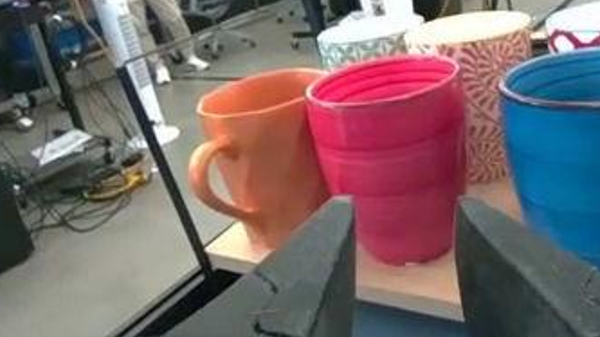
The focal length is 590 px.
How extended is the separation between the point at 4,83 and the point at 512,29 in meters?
3.992

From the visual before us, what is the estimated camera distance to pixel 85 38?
3.945m

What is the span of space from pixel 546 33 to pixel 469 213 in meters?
0.292

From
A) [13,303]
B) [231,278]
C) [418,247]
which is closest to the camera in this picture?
[418,247]

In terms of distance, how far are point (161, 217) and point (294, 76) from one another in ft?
7.538

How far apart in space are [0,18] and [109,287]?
5.650 feet

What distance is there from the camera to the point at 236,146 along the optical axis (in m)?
0.349

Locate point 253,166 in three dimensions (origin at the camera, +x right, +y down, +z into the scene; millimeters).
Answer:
(-27, -2, 352)

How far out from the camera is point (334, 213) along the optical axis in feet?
0.321

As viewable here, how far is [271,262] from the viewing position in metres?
0.079

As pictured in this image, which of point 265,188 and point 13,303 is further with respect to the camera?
point 13,303

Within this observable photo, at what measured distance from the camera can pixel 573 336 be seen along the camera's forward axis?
0.199ft

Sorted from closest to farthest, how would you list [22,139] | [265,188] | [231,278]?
[265,188], [231,278], [22,139]

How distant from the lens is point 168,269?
2.201 meters

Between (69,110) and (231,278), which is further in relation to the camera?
(69,110)

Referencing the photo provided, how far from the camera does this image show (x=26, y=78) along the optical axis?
151.73 inches

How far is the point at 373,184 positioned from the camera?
0.302 metres

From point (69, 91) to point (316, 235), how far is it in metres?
3.724

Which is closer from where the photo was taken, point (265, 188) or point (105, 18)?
point (265, 188)

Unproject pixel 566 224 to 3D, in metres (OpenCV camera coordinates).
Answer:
(0.120, 0.025, 0.256)

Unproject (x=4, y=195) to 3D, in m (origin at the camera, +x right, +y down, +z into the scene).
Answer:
(-1.186, 0.103, 2.481)

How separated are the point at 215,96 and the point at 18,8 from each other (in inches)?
125.20

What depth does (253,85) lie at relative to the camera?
1.309 ft
